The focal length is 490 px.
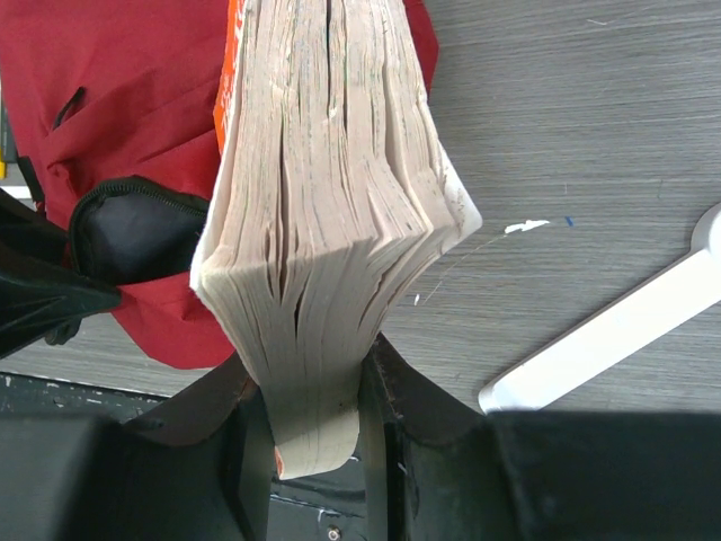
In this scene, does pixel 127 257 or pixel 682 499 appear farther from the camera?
pixel 127 257

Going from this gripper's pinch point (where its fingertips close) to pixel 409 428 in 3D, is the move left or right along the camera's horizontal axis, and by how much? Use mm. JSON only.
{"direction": "right", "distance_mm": 21}

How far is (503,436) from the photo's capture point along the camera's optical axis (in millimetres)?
36

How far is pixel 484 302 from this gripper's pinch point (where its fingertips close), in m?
0.222

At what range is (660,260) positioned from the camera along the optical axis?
322mm

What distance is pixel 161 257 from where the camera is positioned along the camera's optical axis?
0.273 metres

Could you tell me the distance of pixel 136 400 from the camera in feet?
1.356

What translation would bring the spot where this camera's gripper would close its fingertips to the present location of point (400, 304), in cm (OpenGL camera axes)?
(4.2, -0.5, -21.3)

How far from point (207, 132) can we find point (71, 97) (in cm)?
12.2

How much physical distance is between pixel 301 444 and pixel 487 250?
251 mm

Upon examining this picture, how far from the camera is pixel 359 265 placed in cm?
9.0

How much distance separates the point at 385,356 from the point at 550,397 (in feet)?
0.776

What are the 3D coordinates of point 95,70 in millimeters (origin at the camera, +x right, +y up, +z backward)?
(-195, 147, -344)

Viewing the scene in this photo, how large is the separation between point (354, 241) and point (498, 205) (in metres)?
0.283

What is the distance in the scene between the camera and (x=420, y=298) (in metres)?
0.358

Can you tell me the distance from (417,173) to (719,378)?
0.309 meters

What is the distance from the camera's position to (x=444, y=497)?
2.02 inches

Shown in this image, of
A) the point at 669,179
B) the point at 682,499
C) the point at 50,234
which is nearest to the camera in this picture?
the point at 682,499

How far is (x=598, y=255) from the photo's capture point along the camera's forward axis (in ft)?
1.086

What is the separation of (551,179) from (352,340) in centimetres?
28.2

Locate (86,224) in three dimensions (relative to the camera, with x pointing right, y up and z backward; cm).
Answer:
(-14.3, 2.4, -24.3)

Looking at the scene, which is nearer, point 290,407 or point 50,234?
point 290,407

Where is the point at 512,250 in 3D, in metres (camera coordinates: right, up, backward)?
(0.104, 0.014, -0.345)

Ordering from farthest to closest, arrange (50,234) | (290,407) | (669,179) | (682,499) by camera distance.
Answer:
(669,179) > (50,234) > (290,407) > (682,499)

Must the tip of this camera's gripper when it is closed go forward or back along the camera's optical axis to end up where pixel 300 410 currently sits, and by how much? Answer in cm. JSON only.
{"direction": "back", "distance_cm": 3.3}

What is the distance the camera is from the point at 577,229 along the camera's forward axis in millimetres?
335

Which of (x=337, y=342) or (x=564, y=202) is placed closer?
(x=337, y=342)
